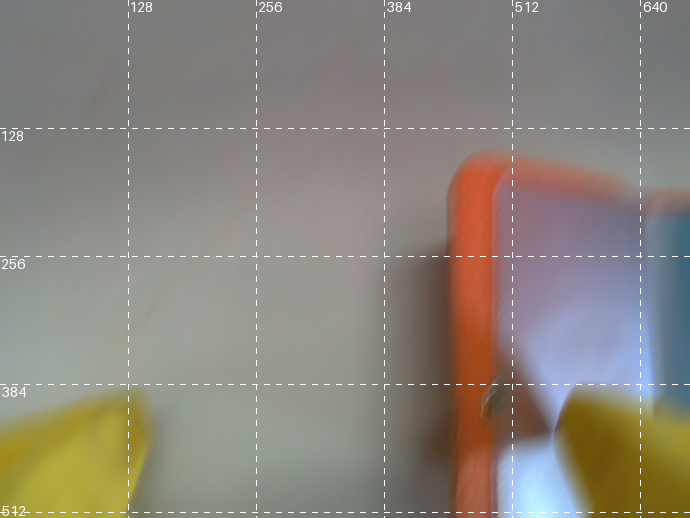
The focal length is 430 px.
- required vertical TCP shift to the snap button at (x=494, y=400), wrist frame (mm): 9 up
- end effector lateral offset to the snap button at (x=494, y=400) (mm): 29 to the right
